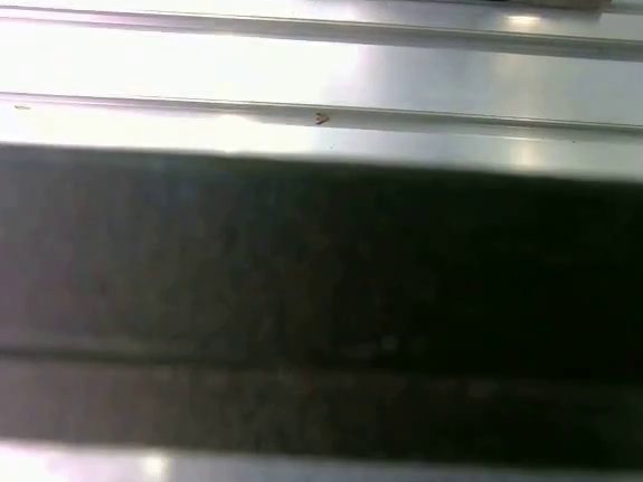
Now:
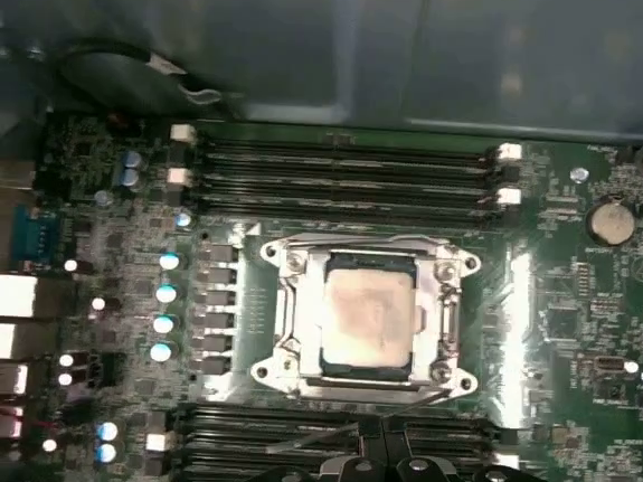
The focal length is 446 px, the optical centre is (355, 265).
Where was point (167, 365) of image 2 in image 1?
out of view
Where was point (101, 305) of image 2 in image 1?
out of view
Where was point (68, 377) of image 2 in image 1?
out of view
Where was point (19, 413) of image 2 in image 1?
out of view
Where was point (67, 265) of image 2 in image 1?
out of view
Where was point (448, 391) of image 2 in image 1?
out of view
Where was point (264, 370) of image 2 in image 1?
out of view
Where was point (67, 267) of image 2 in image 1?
out of view
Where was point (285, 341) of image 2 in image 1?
out of view
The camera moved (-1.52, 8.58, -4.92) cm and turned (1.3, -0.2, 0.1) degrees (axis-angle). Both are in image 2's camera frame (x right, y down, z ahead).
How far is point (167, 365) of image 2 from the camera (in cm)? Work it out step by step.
In image 1: out of view, so can't triangulate
Depth ≈ 20.4 cm
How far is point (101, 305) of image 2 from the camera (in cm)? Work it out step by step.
In image 1: out of view, so can't triangulate
Depth ≈ 19.4 cm
